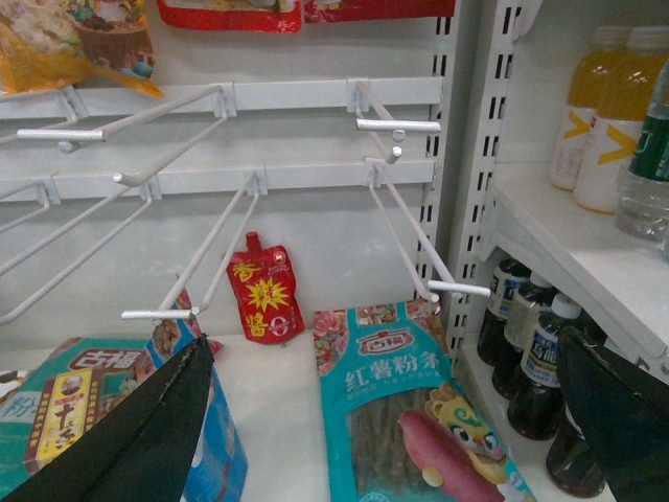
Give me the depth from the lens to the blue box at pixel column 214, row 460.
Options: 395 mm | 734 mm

395 mm

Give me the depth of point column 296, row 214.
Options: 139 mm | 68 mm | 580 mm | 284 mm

580 mm

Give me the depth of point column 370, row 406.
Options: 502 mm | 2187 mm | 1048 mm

502 mm

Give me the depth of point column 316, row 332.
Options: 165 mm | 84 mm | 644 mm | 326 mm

644 mm

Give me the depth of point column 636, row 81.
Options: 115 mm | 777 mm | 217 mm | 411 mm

411 mm

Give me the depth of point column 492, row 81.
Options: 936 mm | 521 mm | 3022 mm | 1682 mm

521 mm

